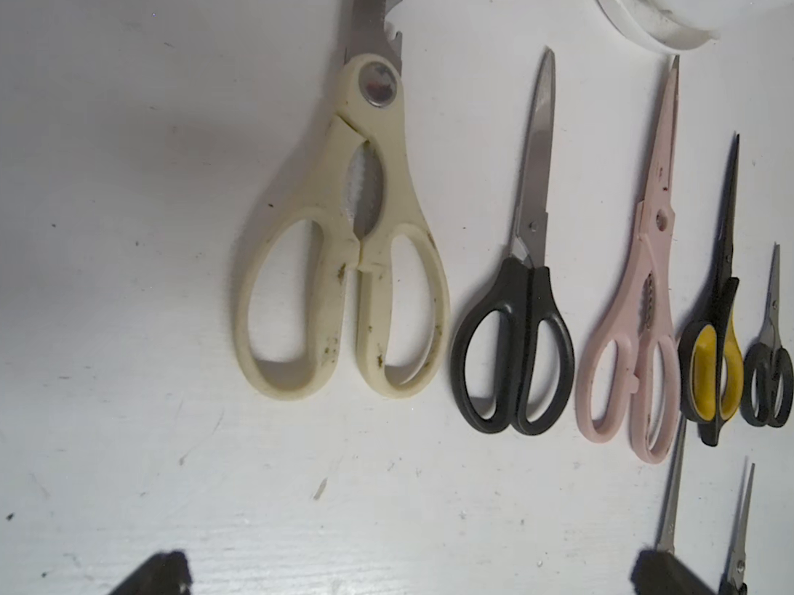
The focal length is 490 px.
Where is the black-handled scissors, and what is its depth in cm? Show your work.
Pixel: (767, 399)
Endpoints: (764, 425), (779, 260)
Size in the image = √((779 - 764)² + (425 - 260)²) = 166 px
Real size ≈ 10.8 cm
Depth = focal length · real size / size in the image = 490 · 10.8 / 166 = 31.9 cm
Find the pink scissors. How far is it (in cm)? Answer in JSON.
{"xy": [636, 327], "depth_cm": 26.9}
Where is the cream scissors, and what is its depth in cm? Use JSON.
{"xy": [365, 120], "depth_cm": 18.0}
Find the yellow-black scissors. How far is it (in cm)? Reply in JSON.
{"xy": [709, 351], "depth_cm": 29.0}
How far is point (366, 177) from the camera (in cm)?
18.8
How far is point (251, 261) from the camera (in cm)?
16.6
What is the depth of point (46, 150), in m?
0.144
